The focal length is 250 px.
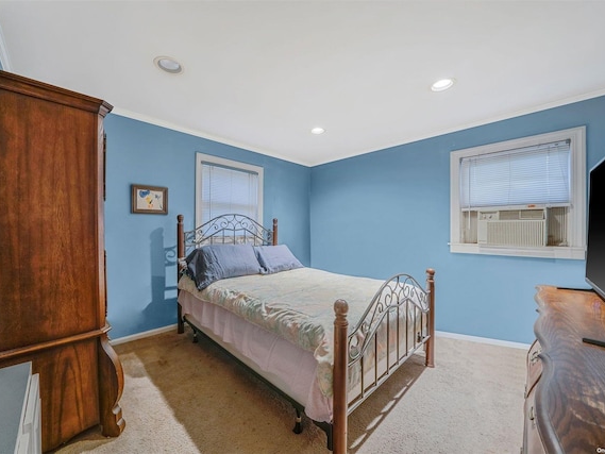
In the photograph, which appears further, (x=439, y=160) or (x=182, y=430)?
(x=439, y=160)

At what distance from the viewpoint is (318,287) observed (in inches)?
91.1

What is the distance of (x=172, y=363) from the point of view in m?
2.27

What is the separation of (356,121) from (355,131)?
0.95 ft

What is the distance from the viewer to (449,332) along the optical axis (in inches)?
120

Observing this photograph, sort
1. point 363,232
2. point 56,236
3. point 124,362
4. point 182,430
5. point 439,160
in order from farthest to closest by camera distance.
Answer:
1. point 363,232
2. point 439,160
3. point 124,362
4. point 182,430
5. point 56,236

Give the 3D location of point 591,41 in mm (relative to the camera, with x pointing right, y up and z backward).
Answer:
(1883, 1207, -1678)

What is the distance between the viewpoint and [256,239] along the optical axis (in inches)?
151

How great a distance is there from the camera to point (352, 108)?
8.44 ft

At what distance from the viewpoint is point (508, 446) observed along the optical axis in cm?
148

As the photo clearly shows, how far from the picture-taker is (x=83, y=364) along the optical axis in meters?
1.37

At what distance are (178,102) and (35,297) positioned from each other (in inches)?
79.1

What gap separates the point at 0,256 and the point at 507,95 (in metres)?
3.75

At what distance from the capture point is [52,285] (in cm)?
127

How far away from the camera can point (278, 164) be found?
13.7 ft

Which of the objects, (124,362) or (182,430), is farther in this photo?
(124,362)

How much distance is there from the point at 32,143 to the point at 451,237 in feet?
12.2

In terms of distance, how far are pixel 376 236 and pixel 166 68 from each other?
10.3 ft

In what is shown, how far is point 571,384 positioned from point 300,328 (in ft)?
3.58

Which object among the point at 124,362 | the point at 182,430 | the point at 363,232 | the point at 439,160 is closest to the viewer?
the point at 182,430

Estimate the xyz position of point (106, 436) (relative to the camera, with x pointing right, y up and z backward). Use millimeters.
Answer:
(-1184, -1266, -1453)

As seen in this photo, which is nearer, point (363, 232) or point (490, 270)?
point (490, 270)

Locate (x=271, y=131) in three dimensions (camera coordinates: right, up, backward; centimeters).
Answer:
(-40, 123, -316)
